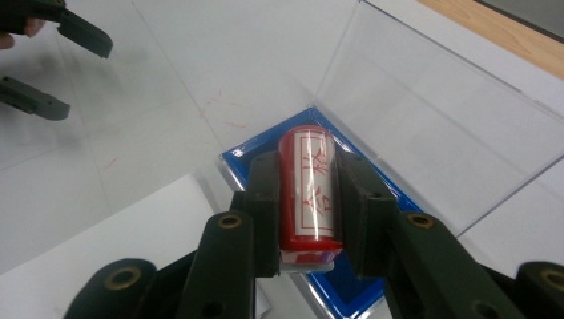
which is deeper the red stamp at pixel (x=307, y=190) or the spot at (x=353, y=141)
The spot at (x=353, y=141)

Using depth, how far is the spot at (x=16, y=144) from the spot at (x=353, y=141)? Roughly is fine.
28 cm

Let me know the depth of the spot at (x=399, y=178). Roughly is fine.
21 cm

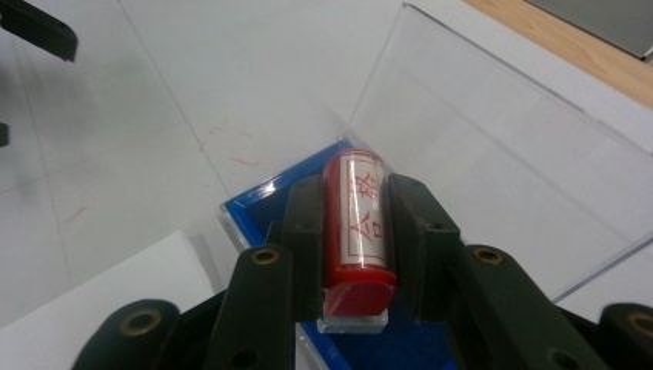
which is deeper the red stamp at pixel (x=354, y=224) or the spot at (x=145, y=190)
The spot at (x=145, y=190)

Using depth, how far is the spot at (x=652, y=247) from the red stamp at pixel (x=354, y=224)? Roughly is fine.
20 cm

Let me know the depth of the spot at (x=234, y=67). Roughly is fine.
27 cm

